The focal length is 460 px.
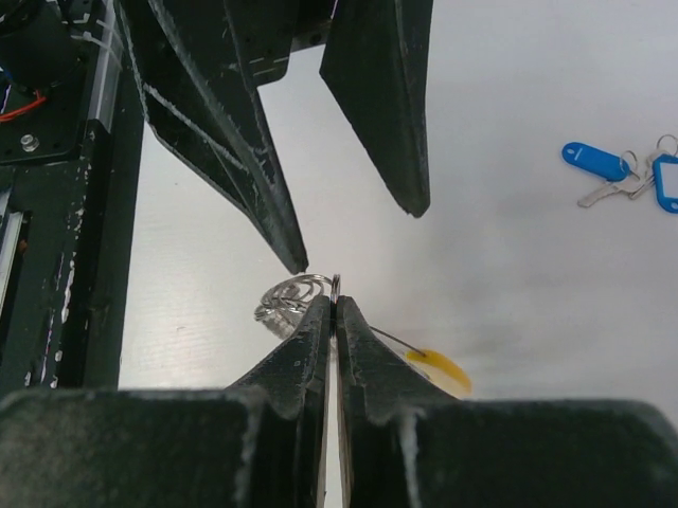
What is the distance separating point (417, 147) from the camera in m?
0.160

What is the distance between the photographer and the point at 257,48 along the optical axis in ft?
0.550

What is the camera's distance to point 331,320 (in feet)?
0.408

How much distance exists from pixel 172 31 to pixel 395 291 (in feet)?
0.730

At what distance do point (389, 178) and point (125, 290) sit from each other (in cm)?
24.0

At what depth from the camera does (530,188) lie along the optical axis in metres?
0.334

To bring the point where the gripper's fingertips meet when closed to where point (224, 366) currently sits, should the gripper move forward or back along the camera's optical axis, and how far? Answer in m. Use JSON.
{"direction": "forward", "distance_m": 0.142}

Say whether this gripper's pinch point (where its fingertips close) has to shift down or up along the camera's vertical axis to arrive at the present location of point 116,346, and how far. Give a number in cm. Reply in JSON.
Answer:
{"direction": "down", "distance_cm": 4.7}

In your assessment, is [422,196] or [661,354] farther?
[661,354]

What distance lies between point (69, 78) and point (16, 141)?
7.3 cm

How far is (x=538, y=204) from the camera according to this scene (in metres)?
0.328

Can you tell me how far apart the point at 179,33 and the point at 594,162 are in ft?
1.044

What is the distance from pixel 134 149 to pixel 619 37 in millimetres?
431

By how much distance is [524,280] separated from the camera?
0.994 feet

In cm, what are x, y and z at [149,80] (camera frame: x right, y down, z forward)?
(-6.2, -5.7, 14.9)

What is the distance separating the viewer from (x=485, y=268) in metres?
0.309

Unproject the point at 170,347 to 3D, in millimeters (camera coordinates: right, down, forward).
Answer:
(-111, 62, 299)

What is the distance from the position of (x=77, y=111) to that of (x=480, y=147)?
0.336 metres

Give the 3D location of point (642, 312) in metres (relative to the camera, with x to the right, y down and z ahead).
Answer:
(0.194, 0.038, 0.289)

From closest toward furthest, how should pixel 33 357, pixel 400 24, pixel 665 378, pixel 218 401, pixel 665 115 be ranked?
pixel 218 401 < pixel 400 24 < pixel 665 378 < pixel 33 357 < pixel 665 115

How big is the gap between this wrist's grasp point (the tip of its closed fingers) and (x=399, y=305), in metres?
0.158

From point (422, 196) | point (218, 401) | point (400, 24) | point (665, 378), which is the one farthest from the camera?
point (665, 378)

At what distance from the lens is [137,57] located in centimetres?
14.2

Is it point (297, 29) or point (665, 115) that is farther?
point (665, 115)

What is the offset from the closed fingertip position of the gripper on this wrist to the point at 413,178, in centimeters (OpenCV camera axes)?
(2.9, -4.5, 1.6)

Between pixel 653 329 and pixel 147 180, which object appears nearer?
pixel 653 329

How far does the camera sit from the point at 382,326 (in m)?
0.296
